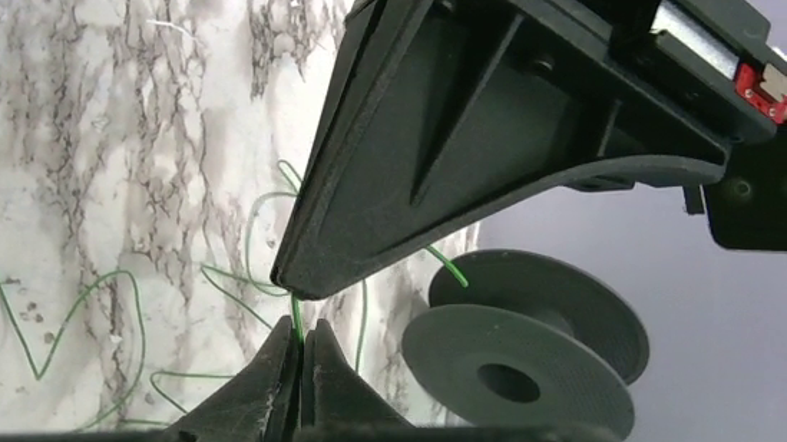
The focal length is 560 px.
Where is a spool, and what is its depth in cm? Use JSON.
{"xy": [536, 345], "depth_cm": 42.8}
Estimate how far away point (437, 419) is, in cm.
59.6
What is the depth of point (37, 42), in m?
0.290
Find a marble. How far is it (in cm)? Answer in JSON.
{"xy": [96, 79], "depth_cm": 31.4}
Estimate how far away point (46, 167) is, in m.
0.294
